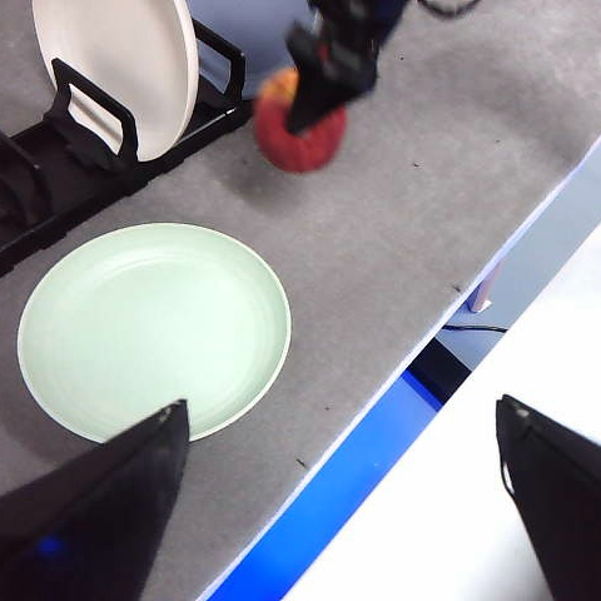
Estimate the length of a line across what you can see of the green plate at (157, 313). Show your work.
Actual size ~ 20.0 cm
Edges: (17, 335), (289, 328)
Size in pixels = sqrt((289 - 17)**2 + (335 - 328)**2) = 272 px
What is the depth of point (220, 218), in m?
0.540
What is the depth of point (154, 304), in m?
0.473
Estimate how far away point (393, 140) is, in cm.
63.4
